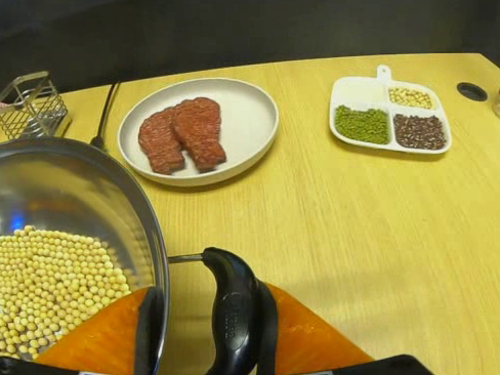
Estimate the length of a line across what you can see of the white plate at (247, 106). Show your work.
True size ~ 20.5 cm
Edge pixels: (119, 146), (277, 117)
Size in pixels = sqrt((277 - 119)**2 + (146 - 117)**2) = 161 px
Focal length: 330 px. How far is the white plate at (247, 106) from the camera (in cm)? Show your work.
Depth = focal length * true size / size in pixels = 330 * 20.5 / 161 = 42.0 cm
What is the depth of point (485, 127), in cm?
33.4
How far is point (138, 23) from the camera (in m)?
0.53
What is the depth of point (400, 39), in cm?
51.0
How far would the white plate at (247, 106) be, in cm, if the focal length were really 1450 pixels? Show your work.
Depth = focal length * true size / size in pixels = 1450 * 20.5 / 161 = 184.6 cm
